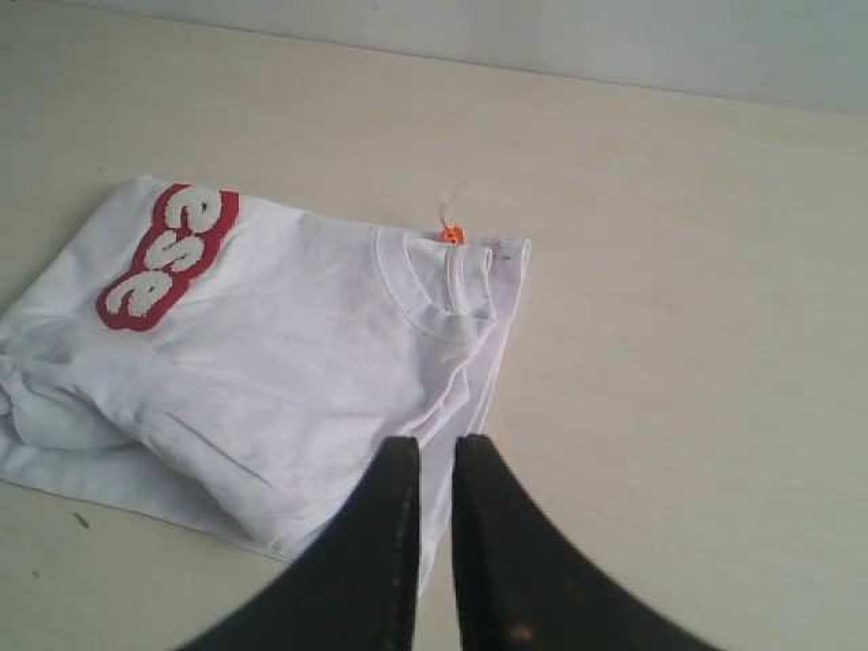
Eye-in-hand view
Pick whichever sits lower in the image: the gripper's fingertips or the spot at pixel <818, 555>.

In the image, the spot at pixel <818, 555> appears lower than the gripper's fingertips.

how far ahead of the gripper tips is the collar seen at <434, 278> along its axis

31.5cm in the pointing direction.

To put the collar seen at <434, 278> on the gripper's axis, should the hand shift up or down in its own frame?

You'd move down.

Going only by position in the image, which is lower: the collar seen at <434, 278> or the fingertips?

In the image, the fingertips appear lower than the collar seen at <434, 278>.

